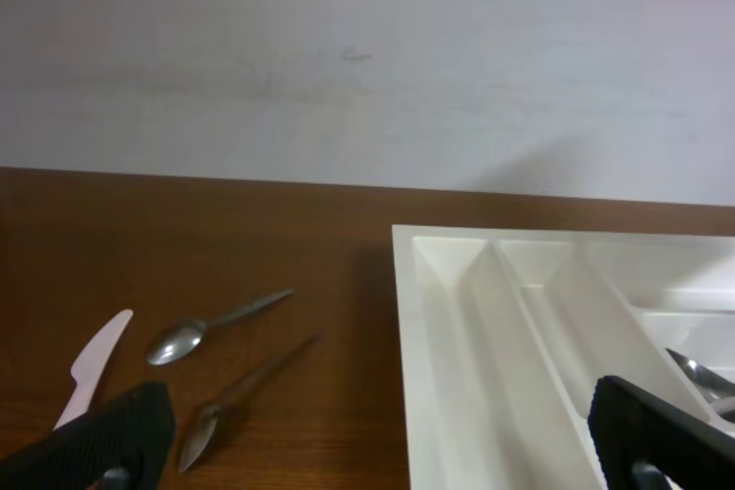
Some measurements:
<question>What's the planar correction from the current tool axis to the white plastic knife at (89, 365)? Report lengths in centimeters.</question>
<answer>The alignment correction needed for the white plastic knife at (89, 365) in the end effector's frame is 21.3 centimeters left and 14.4 centimeters down.</answer>
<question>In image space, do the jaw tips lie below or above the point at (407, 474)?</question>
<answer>The jaw tips appear above the point at (407, 474) in the photo.</answer>
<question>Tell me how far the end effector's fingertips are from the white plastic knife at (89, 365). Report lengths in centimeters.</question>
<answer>From the end effector fingertips to the white plastic knife at (89, 365) it is 31.1 centimeters.</answer>
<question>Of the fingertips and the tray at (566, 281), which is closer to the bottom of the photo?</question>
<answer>The fingertips are closer to the bottom edge than the tray at (566, 281).</answer>
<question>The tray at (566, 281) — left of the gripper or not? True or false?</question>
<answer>False</answer>
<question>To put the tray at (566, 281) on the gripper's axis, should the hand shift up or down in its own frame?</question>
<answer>To aim directly at the tray at (566, 281), the end effector must shift, in its own frame, down.</answer>
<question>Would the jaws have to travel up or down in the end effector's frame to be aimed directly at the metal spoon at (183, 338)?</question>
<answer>To aim directly at the metal spoon at (183, 338), the end effector must shift, in its own frame, down.</answer>
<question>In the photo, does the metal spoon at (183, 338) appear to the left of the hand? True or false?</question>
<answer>True</answer>
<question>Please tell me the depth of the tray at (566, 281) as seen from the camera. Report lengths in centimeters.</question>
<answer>The camera depth at the tray at (566, 281) is 41.4 centimeters.</answer>
